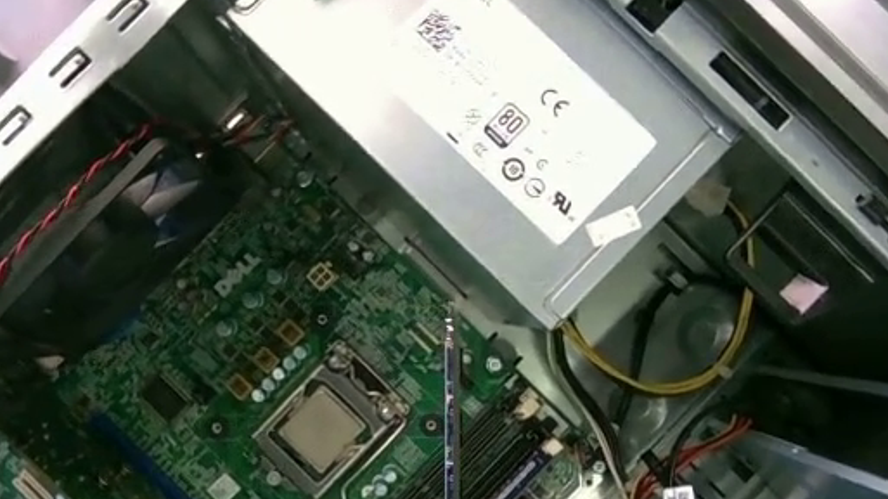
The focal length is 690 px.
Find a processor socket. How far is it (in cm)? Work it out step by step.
Location: (343, 414)
Edge pixels: (282, 473), (378, 377)
Apparent span = √((378 − 282)² + (473 − 377)²) = 136 px
True span ≈ 6.5 cm
Depth = focal length × true span / apparent span = 690 × 6.5 / 136 = 33.0 cm
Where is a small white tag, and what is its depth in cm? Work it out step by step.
Location: (617, 224)
Edge pixels: (591, 236), (638, 215)
Apparent span = √((638 − 591)² + (236 − 215)²) = 51 px
True span ≈ 1.5 cm
Depth = focal length × true span / apparent span = 690 × 1.5 / 51 = 20.3 cm
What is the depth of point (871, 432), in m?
0.239
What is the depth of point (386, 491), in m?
0.332
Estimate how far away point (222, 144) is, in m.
0.272
